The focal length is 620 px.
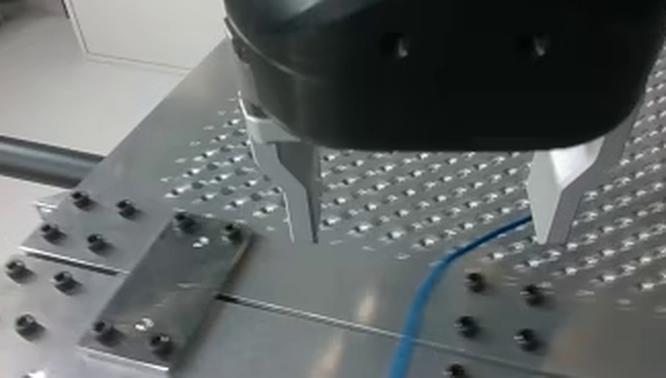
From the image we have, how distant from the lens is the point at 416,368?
11.63 inches

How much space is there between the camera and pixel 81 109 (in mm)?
1726

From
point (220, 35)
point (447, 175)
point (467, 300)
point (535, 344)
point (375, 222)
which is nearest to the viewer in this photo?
point (535, 344)

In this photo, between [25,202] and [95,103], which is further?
[95,103]

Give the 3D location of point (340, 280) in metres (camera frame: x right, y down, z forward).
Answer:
(0.004, 0.050, 0.341)

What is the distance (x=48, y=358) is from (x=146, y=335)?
0.047 m

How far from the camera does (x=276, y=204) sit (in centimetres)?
39.0

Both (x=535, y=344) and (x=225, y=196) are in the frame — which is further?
(x=225, y=196)

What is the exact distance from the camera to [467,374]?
290mm

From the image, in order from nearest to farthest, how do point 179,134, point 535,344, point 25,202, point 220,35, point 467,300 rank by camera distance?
1. point 535,344
2. point 467,300
3. point 179,134
4. point 25,202
5. point 220,35

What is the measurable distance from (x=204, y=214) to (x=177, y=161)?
0.197 ft

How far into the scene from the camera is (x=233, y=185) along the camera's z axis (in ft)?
1.331

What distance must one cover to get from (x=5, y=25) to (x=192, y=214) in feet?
6.749

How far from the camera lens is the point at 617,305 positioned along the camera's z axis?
1.044ft

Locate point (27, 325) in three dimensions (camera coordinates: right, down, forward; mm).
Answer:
(-150, 68, 322)

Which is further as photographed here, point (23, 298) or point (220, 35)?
point (220, 35)

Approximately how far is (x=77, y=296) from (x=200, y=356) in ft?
0.265

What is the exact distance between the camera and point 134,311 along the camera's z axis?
0.324 m

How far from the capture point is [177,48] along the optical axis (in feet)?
5.810

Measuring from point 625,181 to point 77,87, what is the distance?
170.0 centimetres

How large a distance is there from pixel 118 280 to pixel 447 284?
17.8cm

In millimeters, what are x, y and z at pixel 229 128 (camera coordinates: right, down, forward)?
(-74, -43, 455)

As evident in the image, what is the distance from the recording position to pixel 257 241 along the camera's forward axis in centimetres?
36.6
